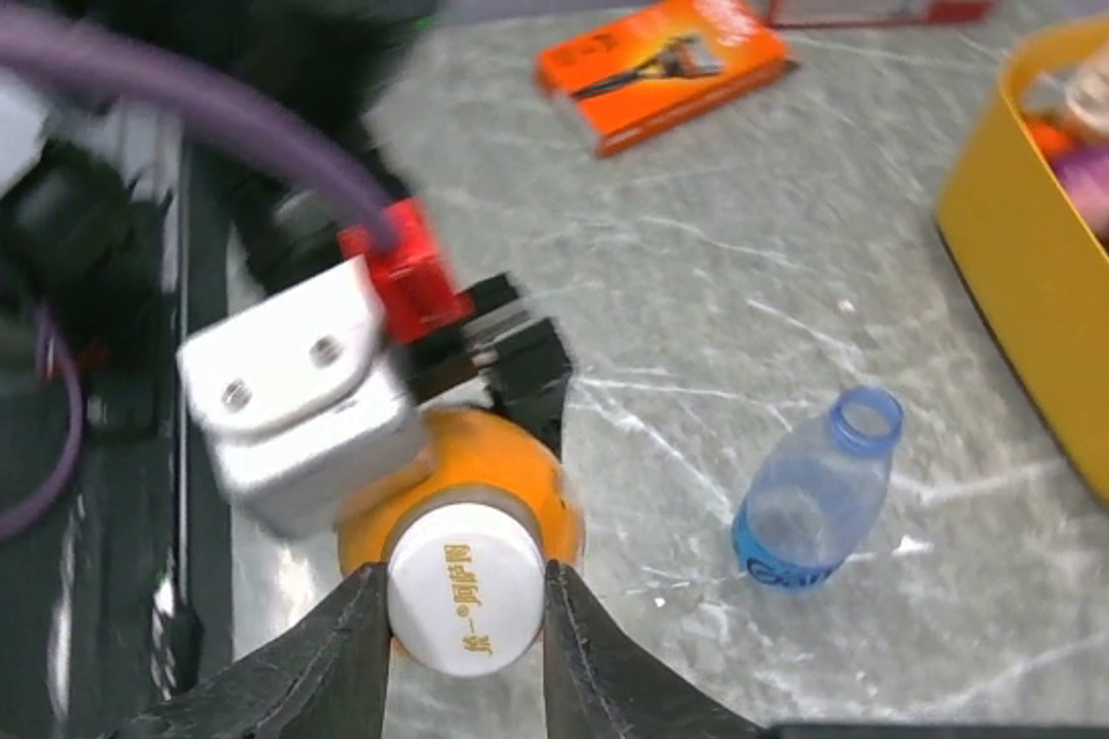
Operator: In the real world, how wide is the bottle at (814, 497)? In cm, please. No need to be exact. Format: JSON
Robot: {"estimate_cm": 6}
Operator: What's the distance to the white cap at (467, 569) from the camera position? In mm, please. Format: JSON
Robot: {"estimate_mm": 148}
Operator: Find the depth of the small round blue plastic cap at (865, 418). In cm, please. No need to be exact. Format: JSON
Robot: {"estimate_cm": 36}
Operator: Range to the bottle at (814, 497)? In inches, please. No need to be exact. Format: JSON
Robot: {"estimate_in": 15}
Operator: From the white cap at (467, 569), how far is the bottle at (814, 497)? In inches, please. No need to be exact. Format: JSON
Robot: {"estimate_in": 11}
